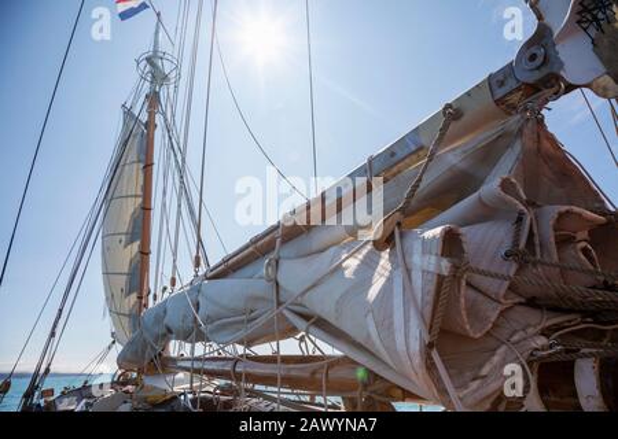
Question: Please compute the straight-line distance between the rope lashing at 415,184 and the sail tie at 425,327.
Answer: 2.7 ft

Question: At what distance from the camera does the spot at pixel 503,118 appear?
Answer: 11.8 ft

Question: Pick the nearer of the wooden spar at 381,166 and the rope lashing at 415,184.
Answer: The rope lashing

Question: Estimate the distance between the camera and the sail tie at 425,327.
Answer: 8.6 ft

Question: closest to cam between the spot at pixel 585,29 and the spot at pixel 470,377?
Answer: The spot at pixel 470,377

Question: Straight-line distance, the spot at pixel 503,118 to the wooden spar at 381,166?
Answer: 3.3 ft

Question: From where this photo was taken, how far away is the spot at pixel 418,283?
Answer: 8.9 ft

